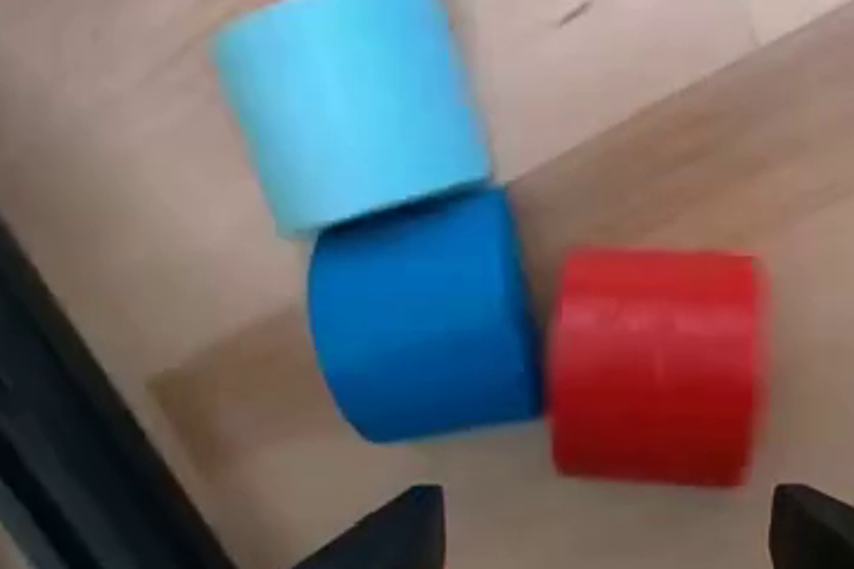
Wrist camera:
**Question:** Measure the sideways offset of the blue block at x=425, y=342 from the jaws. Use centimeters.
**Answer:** Left: 2.5 cm

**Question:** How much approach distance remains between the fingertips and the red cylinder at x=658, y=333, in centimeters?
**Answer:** 0.5 cm

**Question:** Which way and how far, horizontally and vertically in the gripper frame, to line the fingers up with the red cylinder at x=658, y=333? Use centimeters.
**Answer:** Right: 0.7 cm and up: 2.7 cm

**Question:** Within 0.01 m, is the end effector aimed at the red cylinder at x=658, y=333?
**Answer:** No

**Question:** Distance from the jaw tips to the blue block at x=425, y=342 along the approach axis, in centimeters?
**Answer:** 0.9 cm

